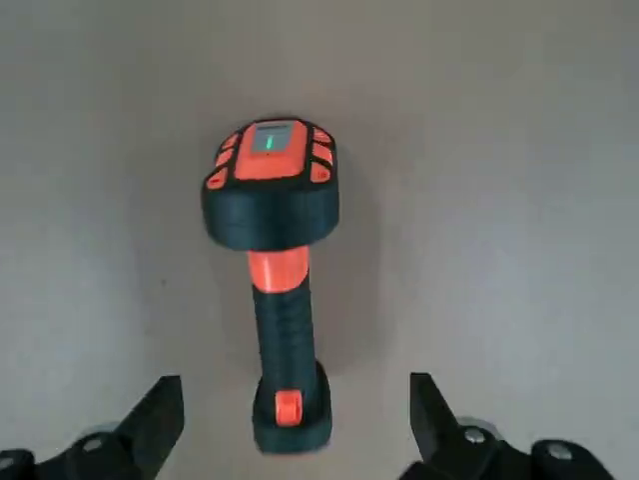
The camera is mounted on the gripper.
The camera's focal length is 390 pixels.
- Tell me the distance from the viewpoint to the spot at 441,252. Give it in cm.
- 25.8 cm.
- At which pixel can you see the scanner, and how far away, in cm?
- 274,268, 18.6 cm
